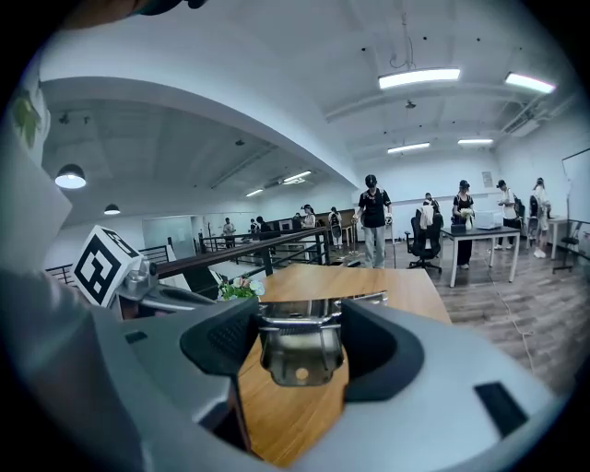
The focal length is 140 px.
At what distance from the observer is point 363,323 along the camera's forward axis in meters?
0.063

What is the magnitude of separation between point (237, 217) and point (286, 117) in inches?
189.04

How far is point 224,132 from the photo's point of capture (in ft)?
8.592

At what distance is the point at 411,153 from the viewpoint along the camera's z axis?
3.635 m

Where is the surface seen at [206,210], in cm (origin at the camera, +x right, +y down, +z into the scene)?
(-408.4, -96.9, 534.4)

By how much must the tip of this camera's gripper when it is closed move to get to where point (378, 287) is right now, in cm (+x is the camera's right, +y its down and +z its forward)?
(40.4, 22.1, 50.7)

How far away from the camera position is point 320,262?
7.472 feet

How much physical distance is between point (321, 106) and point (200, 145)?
10.325ft

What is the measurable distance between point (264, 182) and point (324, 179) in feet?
8.584

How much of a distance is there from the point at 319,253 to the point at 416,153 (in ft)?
16.518

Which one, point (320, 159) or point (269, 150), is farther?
point (269, 150)

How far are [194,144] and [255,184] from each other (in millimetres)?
3242

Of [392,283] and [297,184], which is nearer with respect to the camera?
[392,283]

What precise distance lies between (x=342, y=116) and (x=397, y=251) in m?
3.728

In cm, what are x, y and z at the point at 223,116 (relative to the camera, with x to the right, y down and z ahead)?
(-69.3, -106.4, 94.8)

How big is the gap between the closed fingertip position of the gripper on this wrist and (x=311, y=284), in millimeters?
711

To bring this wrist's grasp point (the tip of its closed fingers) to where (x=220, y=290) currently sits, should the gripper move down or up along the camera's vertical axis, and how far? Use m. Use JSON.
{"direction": "down", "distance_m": 0.159}

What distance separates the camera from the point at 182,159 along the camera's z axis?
10.201 feet

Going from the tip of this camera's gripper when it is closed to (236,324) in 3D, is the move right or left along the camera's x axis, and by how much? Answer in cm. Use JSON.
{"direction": "left", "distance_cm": 2.8}

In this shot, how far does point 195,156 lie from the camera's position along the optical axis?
321.9 centimetres

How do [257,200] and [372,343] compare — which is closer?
[372,343]

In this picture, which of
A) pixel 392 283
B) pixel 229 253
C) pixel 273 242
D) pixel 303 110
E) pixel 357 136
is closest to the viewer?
pixel 392 283

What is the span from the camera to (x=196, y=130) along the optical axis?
7.472ft

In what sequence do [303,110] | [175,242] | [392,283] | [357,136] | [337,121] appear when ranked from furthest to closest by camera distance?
[175,242] > [357,136] > [337,121] > [303,110] > [392,283]

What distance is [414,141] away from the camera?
3096mm

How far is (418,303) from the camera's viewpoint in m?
0.407

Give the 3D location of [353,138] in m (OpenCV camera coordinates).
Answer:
(1.637, -2.844, 3.549)
